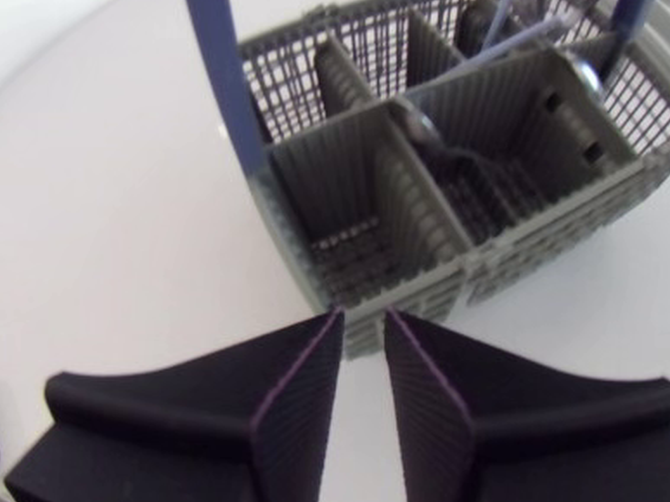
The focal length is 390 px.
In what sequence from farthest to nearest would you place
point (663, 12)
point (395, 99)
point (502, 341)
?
point (663, 12)
point (502, 341)
point (395, 99)

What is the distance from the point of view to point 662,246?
0.225 meters

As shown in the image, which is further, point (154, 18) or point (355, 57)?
point (154, 18)

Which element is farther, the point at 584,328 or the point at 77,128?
the point at 77,128

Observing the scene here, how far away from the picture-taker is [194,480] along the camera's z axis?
0.115ft

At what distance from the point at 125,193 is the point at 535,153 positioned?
311mm

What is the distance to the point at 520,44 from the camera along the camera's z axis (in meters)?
0.164

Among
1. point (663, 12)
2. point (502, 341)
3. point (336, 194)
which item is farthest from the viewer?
point (663, 12)

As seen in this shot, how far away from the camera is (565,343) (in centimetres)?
21.7

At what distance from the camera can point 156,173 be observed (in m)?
0.298

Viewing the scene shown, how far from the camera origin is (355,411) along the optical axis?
22.2 centimetres

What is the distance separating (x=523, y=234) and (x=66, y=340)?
32.3cm

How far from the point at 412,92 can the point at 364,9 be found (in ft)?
0.243

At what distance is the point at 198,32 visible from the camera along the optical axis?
88 millimetres

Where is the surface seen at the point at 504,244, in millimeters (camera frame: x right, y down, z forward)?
(60, -2, 131)

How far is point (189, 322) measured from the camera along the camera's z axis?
9.93 inches

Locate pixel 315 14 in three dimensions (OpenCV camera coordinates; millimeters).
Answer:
(-12, -125, 182)

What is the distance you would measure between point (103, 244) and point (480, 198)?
286 millimetres

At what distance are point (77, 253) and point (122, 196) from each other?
2.52 inches

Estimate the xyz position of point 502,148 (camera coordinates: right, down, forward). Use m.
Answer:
(0.107, -0.065, 0.228)

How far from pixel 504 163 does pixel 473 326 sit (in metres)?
0.108

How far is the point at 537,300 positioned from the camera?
0.750 feet
